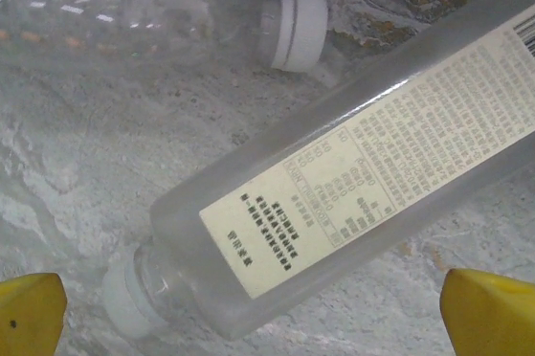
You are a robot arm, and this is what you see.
A tight bounding box around the frosted bottle seen at (346, 199) must grow to also include the ribbed bottle seen at (107, 8). Which side edge has to be pushed outward, the left or right one? Return JSON.
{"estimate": "left"}
To stop the frosted bottle seen at (346, 199) from being pushed sideways into the ribbed bottle seen at (107, 8), which side of the frosted bottle seen at (346, 199) should a stopper go on, left or right, as the camera sees it? Return JSON.
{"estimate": "left"}
